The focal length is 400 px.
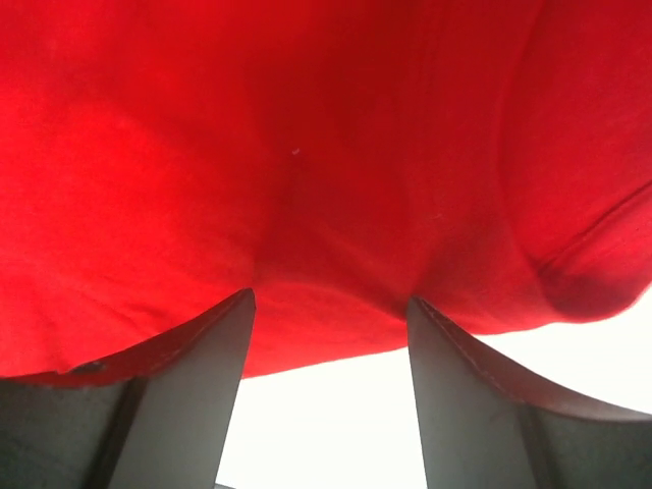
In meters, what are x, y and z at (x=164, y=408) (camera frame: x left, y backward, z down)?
(0.033, -0.080, 0.032)

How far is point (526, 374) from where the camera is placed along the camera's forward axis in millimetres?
89

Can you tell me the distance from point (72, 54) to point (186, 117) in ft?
0.11

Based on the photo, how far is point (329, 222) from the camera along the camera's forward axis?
141mm

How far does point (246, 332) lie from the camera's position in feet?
0.47

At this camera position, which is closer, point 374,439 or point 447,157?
point 447,157

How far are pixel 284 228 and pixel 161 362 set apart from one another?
6.9 centimetres

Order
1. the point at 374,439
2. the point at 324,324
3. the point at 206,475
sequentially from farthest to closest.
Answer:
1. the point at 374,439
2. the point at 324,324
3. the point at 206,475

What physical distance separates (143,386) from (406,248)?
3.97 inches

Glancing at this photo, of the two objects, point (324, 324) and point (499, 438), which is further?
point (324, 324)

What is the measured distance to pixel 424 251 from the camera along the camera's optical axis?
14.6 centimetres

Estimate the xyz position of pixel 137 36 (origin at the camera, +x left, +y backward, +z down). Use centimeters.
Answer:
(5.1, -10.6, -5.7)

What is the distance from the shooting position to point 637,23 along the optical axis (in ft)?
0.31

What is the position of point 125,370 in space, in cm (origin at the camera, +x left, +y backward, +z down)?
(4.1, -8.0, 2.4)

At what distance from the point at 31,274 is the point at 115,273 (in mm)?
35

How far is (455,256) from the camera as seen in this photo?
0.15 metres

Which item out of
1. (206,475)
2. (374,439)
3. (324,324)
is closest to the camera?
(206,475)

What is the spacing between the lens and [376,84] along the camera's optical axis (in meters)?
0.11

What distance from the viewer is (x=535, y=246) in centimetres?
14.1

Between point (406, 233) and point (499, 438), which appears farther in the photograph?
point (406, 233)

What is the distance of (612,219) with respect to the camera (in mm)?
131

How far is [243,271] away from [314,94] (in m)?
0.07

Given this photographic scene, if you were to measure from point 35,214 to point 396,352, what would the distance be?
0.15 metres
